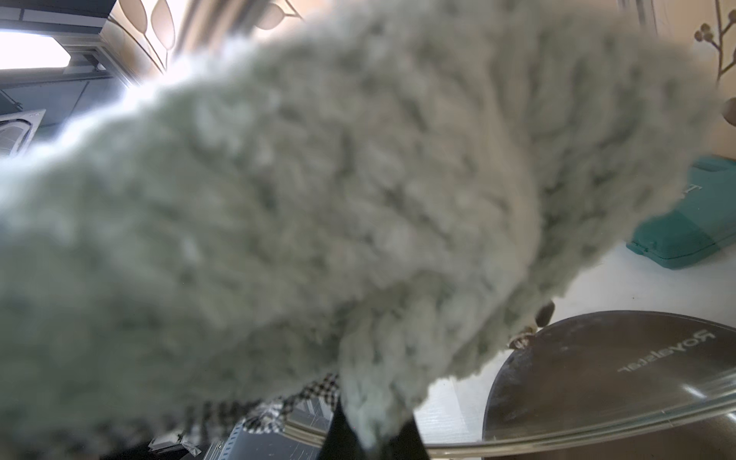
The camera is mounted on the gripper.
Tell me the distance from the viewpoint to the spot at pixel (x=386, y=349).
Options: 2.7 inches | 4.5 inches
2.7 inches

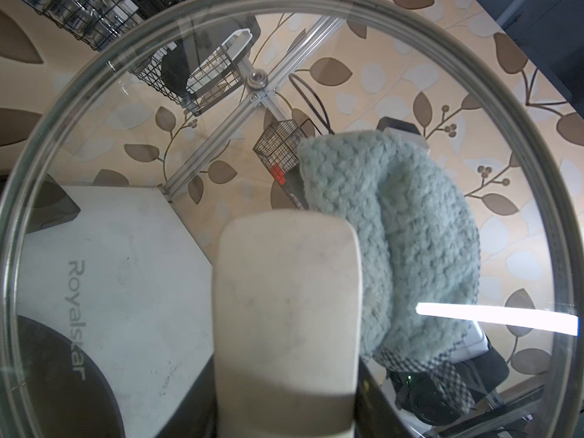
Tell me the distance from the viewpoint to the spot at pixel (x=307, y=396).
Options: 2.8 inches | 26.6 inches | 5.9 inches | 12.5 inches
2.8 inches

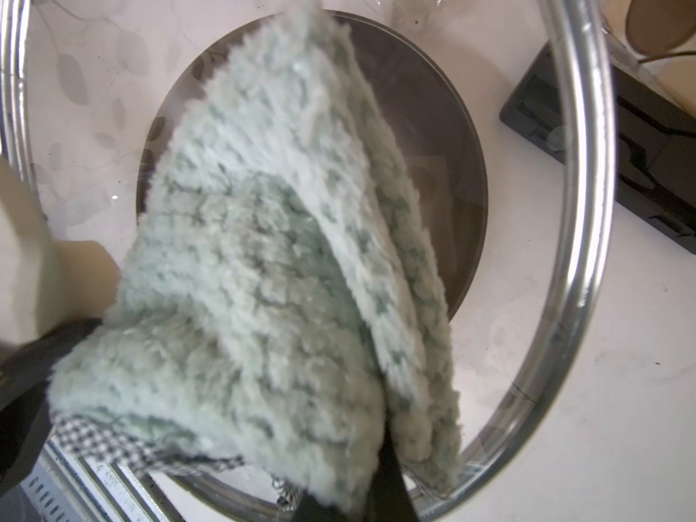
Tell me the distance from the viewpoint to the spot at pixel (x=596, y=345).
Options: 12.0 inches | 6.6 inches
12.0 inches

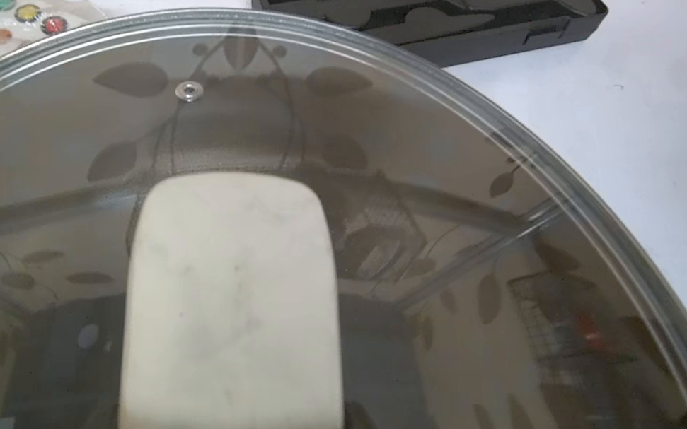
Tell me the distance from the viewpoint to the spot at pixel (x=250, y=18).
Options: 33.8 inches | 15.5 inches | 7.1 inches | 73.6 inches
7.1 inches

